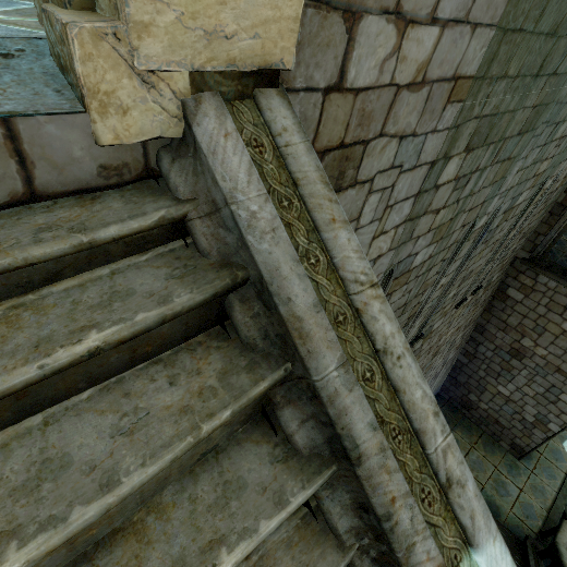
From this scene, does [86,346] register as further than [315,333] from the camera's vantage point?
No

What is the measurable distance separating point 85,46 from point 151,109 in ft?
0.88

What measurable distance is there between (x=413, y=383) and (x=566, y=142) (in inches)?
289

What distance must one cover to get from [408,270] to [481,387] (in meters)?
12.3

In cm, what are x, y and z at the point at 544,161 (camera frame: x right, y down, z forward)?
(454, -212, 630)

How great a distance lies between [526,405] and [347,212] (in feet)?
47.4

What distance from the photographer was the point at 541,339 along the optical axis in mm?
12126

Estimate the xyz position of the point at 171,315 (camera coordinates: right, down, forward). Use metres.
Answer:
(-0.40, 0.11, 1.21)

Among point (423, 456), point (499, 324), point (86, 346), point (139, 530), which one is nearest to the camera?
point (86, 346)

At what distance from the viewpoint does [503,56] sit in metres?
2.92

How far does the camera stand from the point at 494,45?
8.94ft

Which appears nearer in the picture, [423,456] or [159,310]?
[159,310]

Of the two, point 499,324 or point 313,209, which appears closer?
point 313,209

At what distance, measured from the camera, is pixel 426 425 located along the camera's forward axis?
1.54 metres

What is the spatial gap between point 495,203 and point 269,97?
549 cm

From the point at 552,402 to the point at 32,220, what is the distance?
1594 centimetres

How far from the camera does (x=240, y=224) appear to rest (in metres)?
1.31

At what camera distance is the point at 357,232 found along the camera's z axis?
10.0 ft

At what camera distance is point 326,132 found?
6.63 feet

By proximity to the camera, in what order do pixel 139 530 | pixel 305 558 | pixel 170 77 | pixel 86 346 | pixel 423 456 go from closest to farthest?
pixel 86 346 → pixel 139 530 → pixel 170 77 → pixel 305 558 → pixel 423 456

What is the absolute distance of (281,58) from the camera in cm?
145

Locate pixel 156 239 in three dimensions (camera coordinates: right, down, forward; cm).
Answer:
(-52, -18, 139)

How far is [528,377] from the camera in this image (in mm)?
12923
